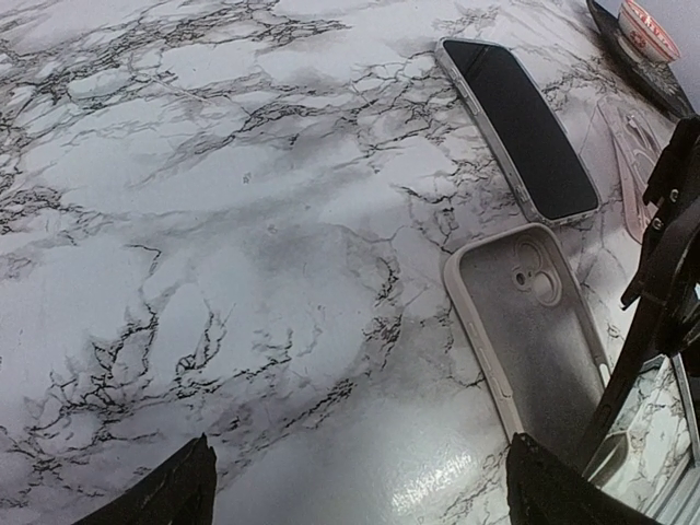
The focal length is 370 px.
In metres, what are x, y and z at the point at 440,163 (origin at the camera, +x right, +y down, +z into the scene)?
(0.045, -0.058, 0.192)

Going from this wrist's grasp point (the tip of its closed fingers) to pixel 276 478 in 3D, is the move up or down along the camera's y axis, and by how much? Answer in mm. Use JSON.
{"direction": "down", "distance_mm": 26}

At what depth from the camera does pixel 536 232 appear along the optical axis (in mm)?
183

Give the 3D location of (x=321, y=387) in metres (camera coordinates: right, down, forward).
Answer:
(-0.014, 0.046, 0.139)

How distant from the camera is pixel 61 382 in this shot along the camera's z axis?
11.0cm

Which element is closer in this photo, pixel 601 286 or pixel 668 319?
pixel 668 319

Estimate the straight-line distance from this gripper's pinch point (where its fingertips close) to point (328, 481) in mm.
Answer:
46

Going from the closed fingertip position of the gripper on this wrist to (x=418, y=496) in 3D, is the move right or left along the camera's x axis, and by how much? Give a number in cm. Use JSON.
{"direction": "right", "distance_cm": 2.5}

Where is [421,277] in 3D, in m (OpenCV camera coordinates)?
(0.029, 0.003, 0.166)

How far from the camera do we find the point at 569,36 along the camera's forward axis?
32.5cm

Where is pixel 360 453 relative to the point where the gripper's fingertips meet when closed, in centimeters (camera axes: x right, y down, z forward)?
(0.0, 1.9, 4.1)

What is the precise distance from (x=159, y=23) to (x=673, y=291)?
304 mm

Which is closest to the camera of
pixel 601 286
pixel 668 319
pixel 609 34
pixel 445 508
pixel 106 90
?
pixel 668 319

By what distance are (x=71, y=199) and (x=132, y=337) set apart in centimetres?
7.4

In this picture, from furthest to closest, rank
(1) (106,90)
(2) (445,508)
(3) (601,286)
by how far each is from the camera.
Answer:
(3) (601,286) > (1) (106,90) > (2) (445,508)

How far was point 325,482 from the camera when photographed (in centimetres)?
12.7

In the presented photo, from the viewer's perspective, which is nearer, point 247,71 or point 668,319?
point 668,319

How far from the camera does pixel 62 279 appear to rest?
0.402 feet

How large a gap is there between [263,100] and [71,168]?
105 mm

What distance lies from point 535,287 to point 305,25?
0.705 ft

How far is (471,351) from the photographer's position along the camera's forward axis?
0.526ft

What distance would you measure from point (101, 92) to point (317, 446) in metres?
0.209

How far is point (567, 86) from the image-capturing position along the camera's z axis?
0.271 meters

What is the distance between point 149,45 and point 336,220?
164mm

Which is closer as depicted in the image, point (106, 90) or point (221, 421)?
point (221, 421)

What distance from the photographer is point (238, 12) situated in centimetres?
19.7

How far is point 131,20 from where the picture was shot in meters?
0.175
